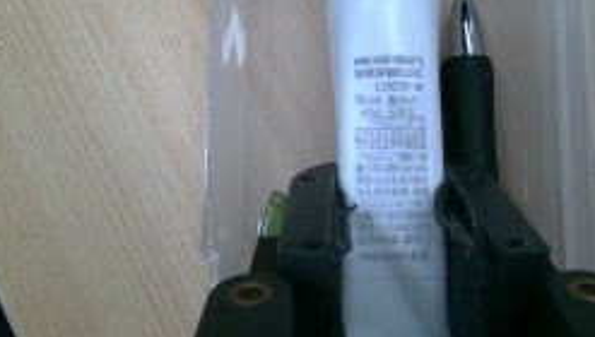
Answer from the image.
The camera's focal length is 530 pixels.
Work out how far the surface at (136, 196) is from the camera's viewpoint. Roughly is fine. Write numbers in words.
Thirteen centimetres
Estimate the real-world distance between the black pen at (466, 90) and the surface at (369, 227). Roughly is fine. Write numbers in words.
Four centimetres
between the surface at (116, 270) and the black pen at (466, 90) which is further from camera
The surface at (116, 270)
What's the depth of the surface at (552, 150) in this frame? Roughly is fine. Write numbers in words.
Twelve centimetres
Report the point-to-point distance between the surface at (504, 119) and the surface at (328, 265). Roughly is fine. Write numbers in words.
Seven centimetres
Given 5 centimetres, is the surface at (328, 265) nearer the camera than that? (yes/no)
No
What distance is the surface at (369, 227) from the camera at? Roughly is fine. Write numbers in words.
Eight centimetres
